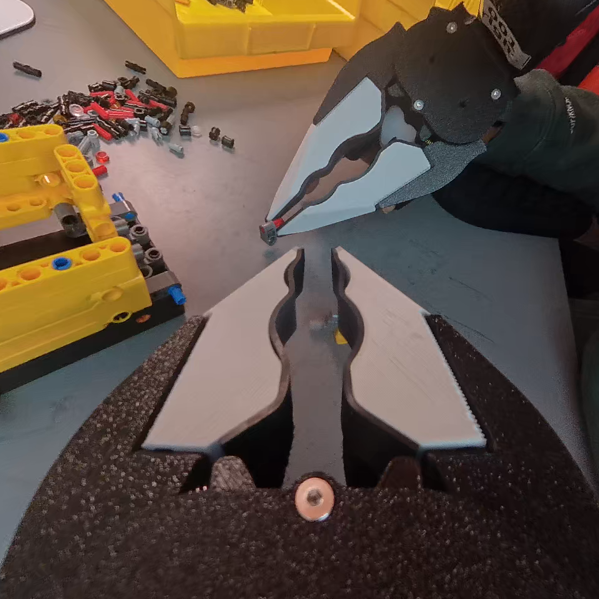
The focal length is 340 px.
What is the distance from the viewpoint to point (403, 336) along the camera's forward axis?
8.8 cm

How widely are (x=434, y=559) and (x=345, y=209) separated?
0.588 feet

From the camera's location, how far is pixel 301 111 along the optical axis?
1.046 ft

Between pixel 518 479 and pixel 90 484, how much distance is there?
0.243ft

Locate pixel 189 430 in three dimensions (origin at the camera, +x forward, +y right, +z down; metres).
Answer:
(0.069, -0.021, 0.026)

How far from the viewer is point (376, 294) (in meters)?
0.104

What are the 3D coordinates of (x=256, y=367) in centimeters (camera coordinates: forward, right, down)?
(8.1, -0.9, 1.6)

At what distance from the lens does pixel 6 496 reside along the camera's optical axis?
13.7 centimetres

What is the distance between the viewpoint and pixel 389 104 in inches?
7.92

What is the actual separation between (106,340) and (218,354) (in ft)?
0.339

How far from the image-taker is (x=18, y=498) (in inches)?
5.38

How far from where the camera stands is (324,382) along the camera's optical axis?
0.184 metres

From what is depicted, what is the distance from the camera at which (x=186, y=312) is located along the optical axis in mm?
189

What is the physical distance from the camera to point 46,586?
0.167ft

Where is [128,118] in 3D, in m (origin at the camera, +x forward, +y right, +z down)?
(0.251, -0.123, -0.134)

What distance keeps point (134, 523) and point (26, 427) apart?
0.130 m
